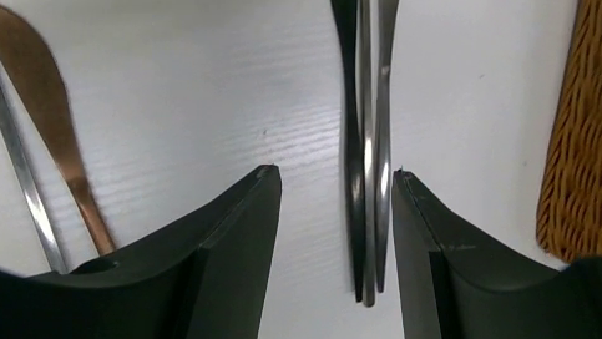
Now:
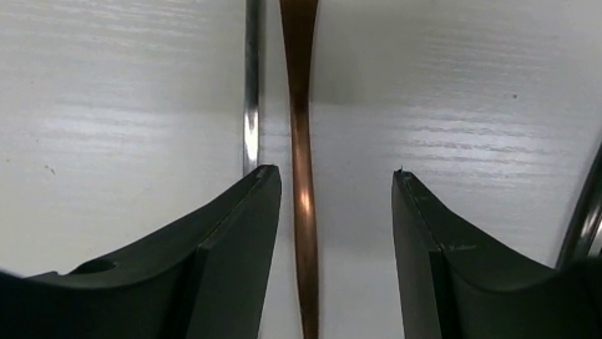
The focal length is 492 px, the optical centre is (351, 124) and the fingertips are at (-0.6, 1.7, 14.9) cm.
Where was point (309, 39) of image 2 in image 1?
[72, 138]
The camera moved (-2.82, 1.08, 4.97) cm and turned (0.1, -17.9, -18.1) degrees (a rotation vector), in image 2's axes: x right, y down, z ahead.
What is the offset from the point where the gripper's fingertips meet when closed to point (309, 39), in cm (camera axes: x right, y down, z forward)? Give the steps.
Same point in image 1: (72, 138)
Lens distortion: small
Corrected for the turn = (72, 138) rotated by (-0.1, 17.9, 18.1) degrees = (255, 82)
Parallax in x = 255 − 309 = -54 px
Pixels from centre = 255 − 351 = -96 px
Depth = (focal length × move right − pixels from centre × move ahead) ÷ parallax = (492 × (-2.82) − (-96) × 4.97) ÷ (-54) = (-1387.44 − (-477.12)) ÷ (-54) = -910.32 ÷ (-54) = 16.9 cm
Right of the camera = (x − centre x) × depth ÷ focal length = (309 − 351) × 16.9 ÷ 492 = -1.4 cm
Down from the camera = (y − centre y) × depth ÷ focal length = (39 − 124) × 16.9 ÷ 492 = -2.9 cm
Offset = (right, down, depth) − fingertips = (-1.4, -2.9, 16.9) − (-0.6, 1.7, 14.9) = (-0.8, -4.6, 2.0) cm
Is that point where the fingertips would close? no
